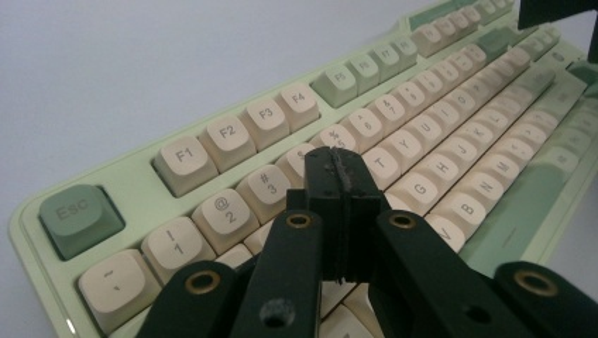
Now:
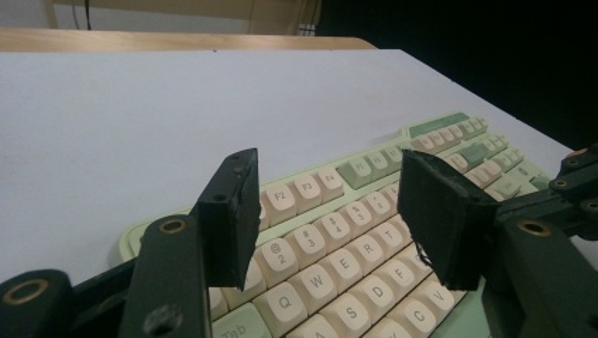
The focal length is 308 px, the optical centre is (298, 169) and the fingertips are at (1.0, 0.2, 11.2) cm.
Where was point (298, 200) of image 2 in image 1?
[254, 134]
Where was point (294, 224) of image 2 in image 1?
[251, 166]
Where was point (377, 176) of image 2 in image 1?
[365, 88]
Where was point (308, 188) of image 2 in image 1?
[267, 115]
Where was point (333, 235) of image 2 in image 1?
[302, 174]
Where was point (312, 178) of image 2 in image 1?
[273, 101]
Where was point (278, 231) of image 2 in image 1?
[229, 179]
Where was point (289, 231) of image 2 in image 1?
[243, 177]
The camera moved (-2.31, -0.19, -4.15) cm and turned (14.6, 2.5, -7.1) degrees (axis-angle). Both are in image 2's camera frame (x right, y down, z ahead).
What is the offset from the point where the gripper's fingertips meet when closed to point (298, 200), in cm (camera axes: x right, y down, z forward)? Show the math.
Same point in image 1: (254, 134)
Lens distortion: small
With the camera's turn undone = (254, 134) rotated by (-14.6, -2.5, 7.1) degrees = (240, 207)
Parallax in x = 240 - 298 = -58 px
Pixels from centre = 240 - 298 = -58 px
Depth = (focal length * move right - pixels from centre * move ahead) / parallax = (308 * (-2.31) - (-58) * (-4.15)) / (-58) = (-711.48 - 240.7) / (-58) = -952.18 / (-58) = 16.4 cm
Right of the camera = (x - centre x) * depth / focal length = (298 - 298) * 16.4 / 308 = 0.0 cm
Down from the camera = (y - centre y) * depth / focal length = (200 - 169) * 16.4 / 308 = 1.7 cm
Offset = (right, down, depth) - fingertips = (0.0, 1.7, 16.4) - (1.0, 0.2, 11.2) = (-1.0, 1.5, 5.2) cm
Between the fingers? no
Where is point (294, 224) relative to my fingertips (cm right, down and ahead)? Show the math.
Same point in image 1: (251, 166)
Lens distortion: small
With the camera's turn undone = (251, 166) rotated by (-14.6, -2.5, 7.1) degrees = (231, 239)
Parallax in x = 231 - 294 = -63 px
Pixels from centre = 231 - 298 = -67 px
Depth = (focal length * move right - pixels from centre * move ahead) / parallax = (308 * (-2.31) - (-67) * (-4.15)) / (-63) = (-711.48 - 278.05) / (-63) = -989.53 / (-63) = 15.7 cm
Right of the camera = (x - centre x) * depth / focal length = (294 - 298) * 15.7 / 308 = -0.2 cm
Down from the camera = (y - centre y) * depth / focal length = (224 - 169) * 15.7 / 308 = 2.8 cm
Offset = (right, down, depth) - fingertips = (-0.2, 2.8, 15.7) - (1.0, 0.2, 11.2) = (-1.2, 2.6, 4.5) cm
Between the fingers? no
